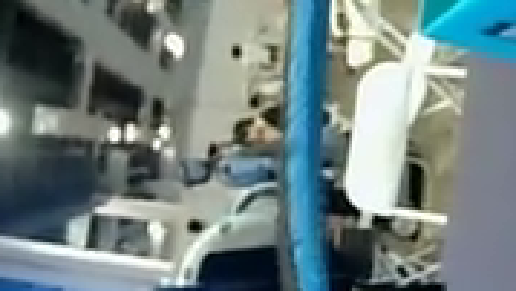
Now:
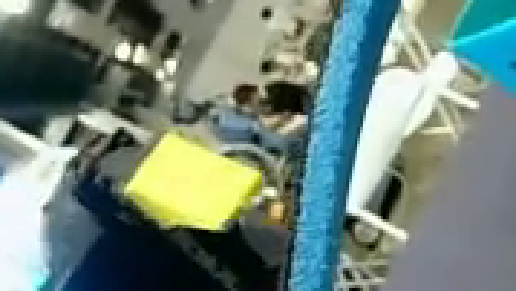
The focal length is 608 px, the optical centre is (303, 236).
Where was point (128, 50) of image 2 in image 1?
[118, 131]
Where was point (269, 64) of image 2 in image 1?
[256, 98]
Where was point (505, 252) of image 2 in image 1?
out of view
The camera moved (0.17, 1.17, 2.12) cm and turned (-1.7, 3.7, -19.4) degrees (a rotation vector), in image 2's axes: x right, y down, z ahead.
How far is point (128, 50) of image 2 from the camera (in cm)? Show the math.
Match in image 1: (118, 131)
Lens distortion: too large to triangulate
Depth by eye ≈ 681.0 cm
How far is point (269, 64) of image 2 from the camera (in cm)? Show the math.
Match in image 1: (256, 98)
Lens distortion: small
Without the rotation = (256, 98) rotated by (1.7, -3.7, 19.4) degrees = (269, 64)
Shift in x = 269 - 269 = 0 px, too small to triangulate
Depth by eye ≈ 664.6 cm
